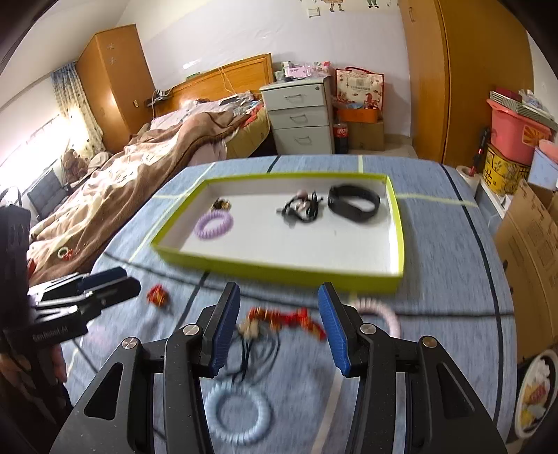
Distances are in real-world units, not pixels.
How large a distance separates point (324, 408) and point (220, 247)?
7.99 inches

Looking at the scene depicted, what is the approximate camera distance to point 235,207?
30.6 centimetres

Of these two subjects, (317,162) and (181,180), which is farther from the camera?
(181,180)

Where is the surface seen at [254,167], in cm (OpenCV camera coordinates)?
(-4.3, -12.7, 38.8)

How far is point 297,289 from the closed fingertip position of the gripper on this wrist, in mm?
66

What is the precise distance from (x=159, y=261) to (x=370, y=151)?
1568mm

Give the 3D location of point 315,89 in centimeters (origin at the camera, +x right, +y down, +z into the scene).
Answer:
(21.7, -83.0, 101.7)

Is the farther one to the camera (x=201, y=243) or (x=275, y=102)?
(x=275, y=102)

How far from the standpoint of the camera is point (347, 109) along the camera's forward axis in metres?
1.245

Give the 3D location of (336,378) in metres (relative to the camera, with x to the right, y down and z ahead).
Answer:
(0.043, 0.106, 0.129)

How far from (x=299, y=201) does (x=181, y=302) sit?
0.184 metres

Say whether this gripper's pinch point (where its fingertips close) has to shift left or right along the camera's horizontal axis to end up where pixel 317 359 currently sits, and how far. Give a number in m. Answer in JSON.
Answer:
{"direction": "right", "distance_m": 0.029}

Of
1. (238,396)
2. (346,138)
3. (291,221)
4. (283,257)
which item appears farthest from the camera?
(346,138)

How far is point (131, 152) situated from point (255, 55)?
1.270 meters

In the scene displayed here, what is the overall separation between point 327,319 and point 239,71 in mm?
1895

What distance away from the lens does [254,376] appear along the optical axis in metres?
0.141

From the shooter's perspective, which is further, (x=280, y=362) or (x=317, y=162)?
(x=317, y=162)

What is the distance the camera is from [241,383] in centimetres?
13.8

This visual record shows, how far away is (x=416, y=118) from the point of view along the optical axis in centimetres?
107.0

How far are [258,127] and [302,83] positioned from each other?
0.382 m

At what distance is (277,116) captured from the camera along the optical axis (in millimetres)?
1214

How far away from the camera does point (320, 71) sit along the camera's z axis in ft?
3.780

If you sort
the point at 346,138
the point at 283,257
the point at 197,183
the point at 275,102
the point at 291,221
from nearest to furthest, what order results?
the point at 283,257, the point at 291,221, the point at 197,183, the point at 275,102, the point at 346,138

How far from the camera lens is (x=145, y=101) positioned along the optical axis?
168.9 centimetres

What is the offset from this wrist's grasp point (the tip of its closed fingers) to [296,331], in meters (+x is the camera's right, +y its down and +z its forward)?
(0.014, 0.043, 0.034)

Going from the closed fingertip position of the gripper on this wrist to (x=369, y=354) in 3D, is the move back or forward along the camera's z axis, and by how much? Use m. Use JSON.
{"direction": "back", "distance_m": 0.067}

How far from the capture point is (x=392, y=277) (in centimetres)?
14.6
